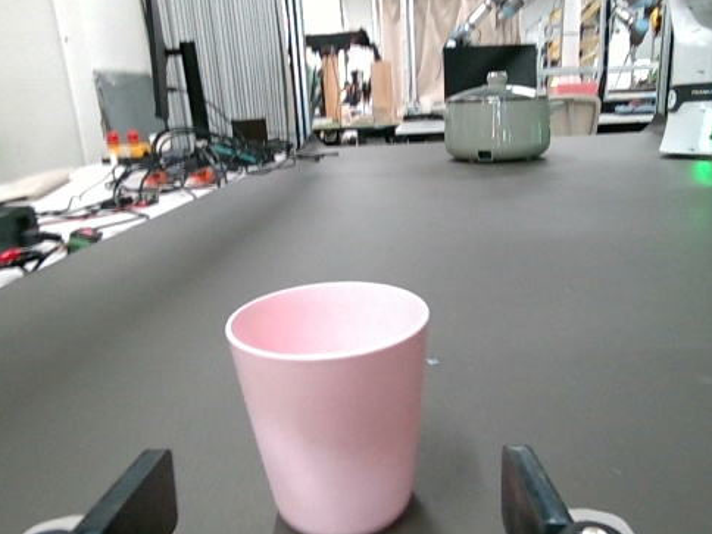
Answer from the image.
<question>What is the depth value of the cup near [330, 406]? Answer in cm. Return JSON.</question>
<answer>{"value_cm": 18.8}</answer>
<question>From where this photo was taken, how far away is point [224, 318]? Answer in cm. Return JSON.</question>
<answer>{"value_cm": 44.7}</answer>
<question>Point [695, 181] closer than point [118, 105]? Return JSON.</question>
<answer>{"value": true}</answer>
